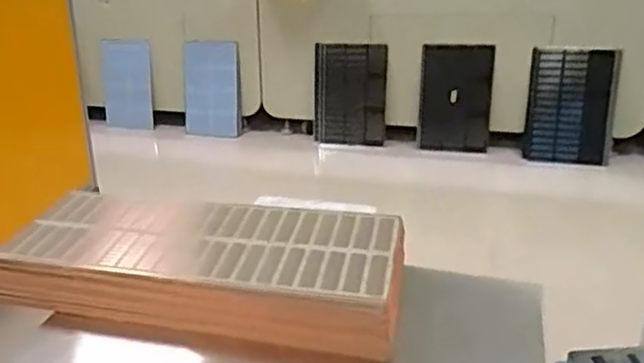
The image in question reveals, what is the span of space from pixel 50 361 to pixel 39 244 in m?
0.231

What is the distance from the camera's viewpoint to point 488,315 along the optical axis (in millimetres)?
961

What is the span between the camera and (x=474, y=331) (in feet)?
3.008

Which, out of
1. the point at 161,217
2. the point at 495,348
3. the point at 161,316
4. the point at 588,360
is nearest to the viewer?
the point at 588,360

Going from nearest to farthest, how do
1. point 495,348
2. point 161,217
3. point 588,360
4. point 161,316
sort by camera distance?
point 588,360, point 495,348, point 161,316, point 161,217

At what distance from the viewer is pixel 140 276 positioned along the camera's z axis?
3.154 feet

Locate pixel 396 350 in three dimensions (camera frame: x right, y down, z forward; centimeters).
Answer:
(9.5, 22.2, 90.9)

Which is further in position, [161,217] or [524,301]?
[161,217]

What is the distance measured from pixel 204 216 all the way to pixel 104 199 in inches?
9.63

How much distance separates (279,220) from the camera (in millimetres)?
1128

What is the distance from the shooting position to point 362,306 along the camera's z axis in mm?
912

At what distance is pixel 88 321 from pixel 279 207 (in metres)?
0.368

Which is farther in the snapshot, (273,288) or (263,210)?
(263,210)

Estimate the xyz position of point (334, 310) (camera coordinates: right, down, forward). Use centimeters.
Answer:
(1.5, 17.4, 92.3)

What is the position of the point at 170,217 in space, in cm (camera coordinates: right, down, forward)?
(-25.6, 6.2, 111.4)

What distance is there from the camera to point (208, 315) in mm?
960

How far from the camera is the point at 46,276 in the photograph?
98.3cm

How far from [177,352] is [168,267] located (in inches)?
5.44

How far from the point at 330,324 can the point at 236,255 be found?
7.63 inches

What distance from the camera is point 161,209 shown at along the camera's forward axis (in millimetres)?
1155

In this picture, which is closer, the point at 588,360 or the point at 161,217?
the point at 588,360

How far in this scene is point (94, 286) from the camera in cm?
97.5

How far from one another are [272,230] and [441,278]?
0.275 m
